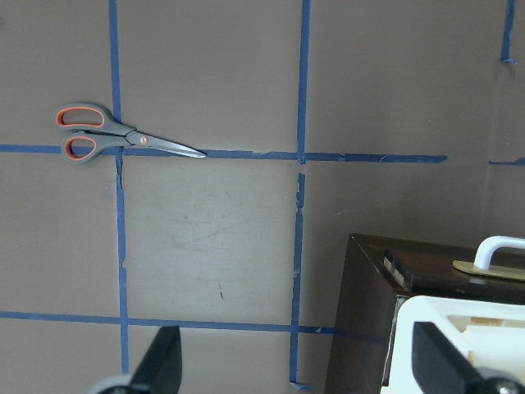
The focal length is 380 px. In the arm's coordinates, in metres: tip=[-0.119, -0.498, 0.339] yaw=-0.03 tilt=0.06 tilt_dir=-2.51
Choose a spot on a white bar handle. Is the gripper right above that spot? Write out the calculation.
White bar handle: pixel (490, 244)
Going straight down, the gripper lands at: (287, 204)
Error right in the picture: about 0.179 m
Error up in the picture: about -0.011 m
Picture right, in the arm's axes = (cos(yaw), sin(yaw)) = (cos(-0.03), sin(-0.03)) = (1.000, -0.030)
Picture up, in the arm's axes = (-sin(yaw), cos(yaw)) = (0.030, 1.000)
Move = error right * picture right + error up * picture up = 0.179 * (1.000, -0.030) + (-0.011) * (0.030, 1.000) = (0.179, -0.016) m
Target = tip + move = (-0.119, -0.498) + (0.179, -0.016) = (0.060, -0.514) m
Distance to move = sqrt(0.179^2 + (-0.016)^2) = 0.180 m
Lined up (within 0.02 m)? 0.180 >= 0.02, so no
